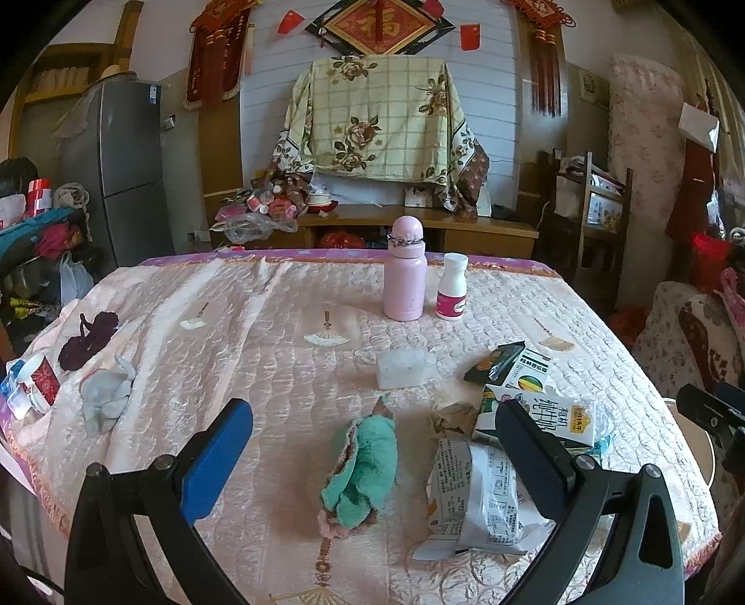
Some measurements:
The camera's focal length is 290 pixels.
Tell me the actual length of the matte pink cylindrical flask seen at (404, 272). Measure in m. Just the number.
0.168

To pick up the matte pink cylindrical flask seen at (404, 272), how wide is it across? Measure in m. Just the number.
0.065

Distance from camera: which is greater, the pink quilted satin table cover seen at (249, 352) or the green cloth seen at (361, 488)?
pink quilted satin table cover

